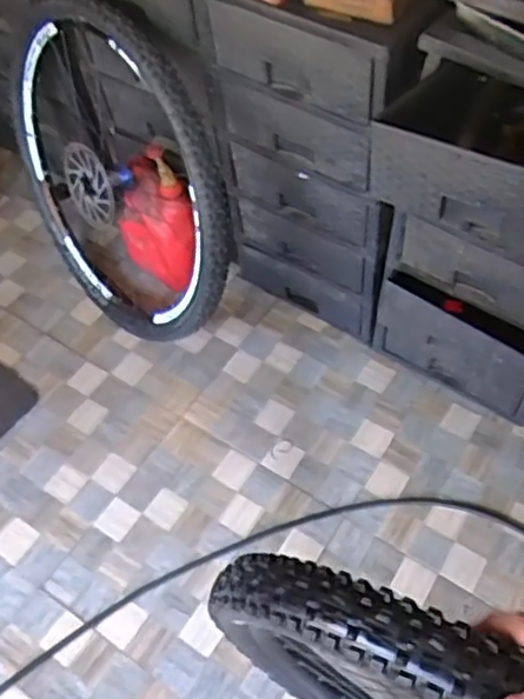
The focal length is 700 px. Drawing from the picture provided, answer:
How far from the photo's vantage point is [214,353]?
1.586 meters

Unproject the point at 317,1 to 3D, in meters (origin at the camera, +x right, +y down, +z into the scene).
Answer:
(0.082, -0.516, 1.001)

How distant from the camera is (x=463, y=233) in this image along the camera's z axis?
1.139 meters

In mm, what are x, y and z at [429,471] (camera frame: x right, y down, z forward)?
(331, 238, 1385)

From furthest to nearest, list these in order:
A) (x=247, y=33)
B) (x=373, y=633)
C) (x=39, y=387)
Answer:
(x=39, y=387), (x=247, y=33), (x=373, y=633)

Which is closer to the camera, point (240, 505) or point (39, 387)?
point (240, 505)

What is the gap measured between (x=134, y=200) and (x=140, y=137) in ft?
0.513

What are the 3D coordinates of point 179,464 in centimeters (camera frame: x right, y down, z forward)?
(-15.9, 22.4, 145.3)

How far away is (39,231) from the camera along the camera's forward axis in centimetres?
180.0

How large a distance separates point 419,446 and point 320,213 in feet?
1.669

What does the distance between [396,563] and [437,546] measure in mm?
81

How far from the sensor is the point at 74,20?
49.98 inches

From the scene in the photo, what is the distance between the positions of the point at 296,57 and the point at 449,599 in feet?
3.106

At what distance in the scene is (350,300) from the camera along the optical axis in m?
1.475

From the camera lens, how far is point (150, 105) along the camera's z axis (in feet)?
4.595

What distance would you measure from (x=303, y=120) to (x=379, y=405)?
0.621 meters

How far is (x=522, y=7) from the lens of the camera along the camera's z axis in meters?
0.777

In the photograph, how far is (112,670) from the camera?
1269mm

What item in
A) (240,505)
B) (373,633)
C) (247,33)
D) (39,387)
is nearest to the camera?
(373,633)

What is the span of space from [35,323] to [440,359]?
0.916 meters

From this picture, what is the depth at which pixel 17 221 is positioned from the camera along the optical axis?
1836 mm

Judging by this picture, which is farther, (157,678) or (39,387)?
(39,387)

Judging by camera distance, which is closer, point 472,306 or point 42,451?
point 472,306
